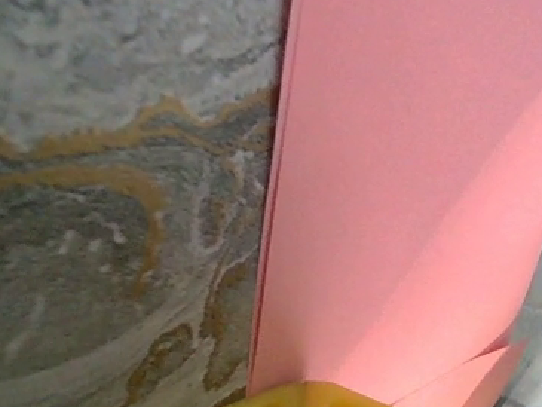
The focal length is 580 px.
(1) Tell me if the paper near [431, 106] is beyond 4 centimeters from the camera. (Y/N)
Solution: Y
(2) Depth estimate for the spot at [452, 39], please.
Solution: 8.8 centimeters
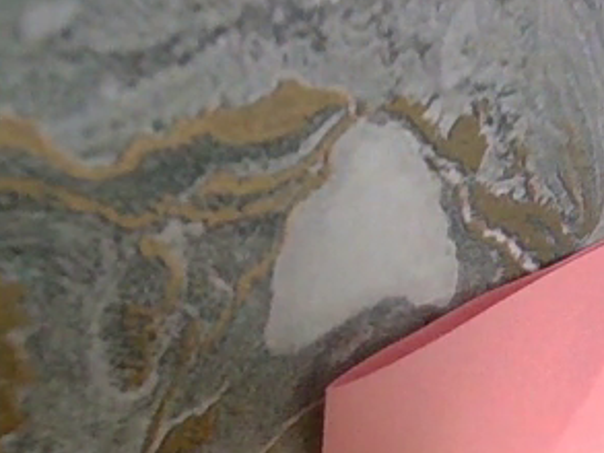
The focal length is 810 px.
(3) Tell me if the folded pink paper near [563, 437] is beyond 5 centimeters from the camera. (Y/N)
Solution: Y
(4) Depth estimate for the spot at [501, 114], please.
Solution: 7.1 centimeters
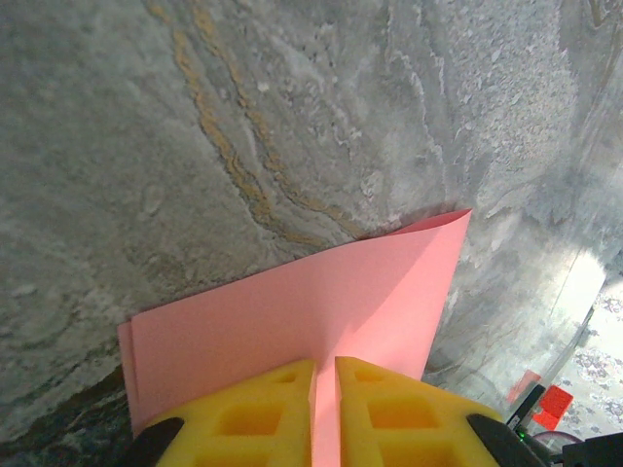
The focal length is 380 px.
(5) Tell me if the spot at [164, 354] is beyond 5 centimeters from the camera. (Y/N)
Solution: Y
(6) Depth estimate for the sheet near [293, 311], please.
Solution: 7.9 centimeters
